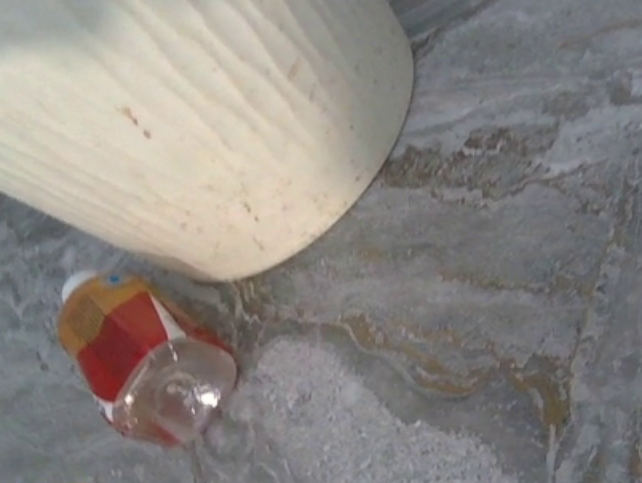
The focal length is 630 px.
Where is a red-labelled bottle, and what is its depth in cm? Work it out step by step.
Position in the image: (158, 373)
Edges: (99, 404), (173, 305)
Size in the image = √((173 - 99)² + (404 - 305)²) = 124 px
Real size ≈ 5.8 cm
Depth = focal length · real size / size in the image = 630 · 5.8 / 124 = 29.5 cm
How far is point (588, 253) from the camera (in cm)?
26.4
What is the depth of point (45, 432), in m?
0.393
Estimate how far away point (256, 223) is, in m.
0.318
